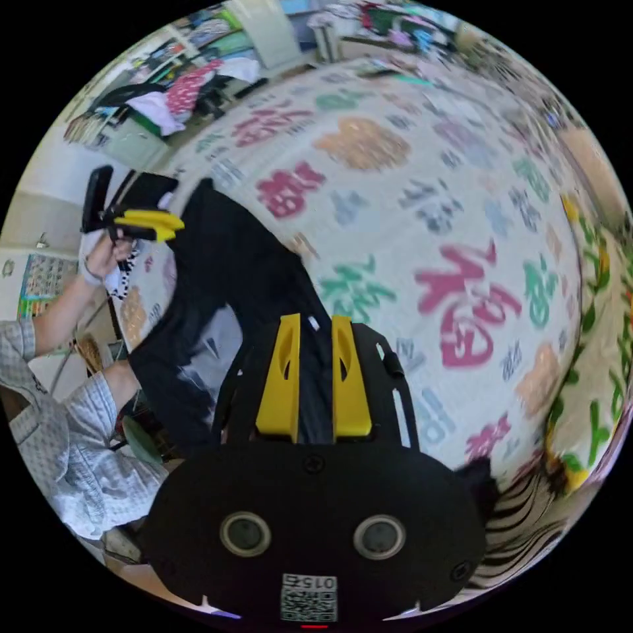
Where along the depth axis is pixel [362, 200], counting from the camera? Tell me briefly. Around 0.262 m.
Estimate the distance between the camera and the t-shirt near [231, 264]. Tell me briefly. It's about 0.301 m away.
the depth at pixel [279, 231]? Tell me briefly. It's 0.292 m away.
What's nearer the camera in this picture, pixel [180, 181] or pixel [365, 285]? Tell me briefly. That would be pixel [365, 285].
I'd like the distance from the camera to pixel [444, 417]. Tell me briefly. 0.244 m, roughly.
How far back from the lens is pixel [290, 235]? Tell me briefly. It's roughly 0.287 m from the lens.
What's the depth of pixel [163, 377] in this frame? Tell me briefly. It's roughly 0.361 m from the lens.
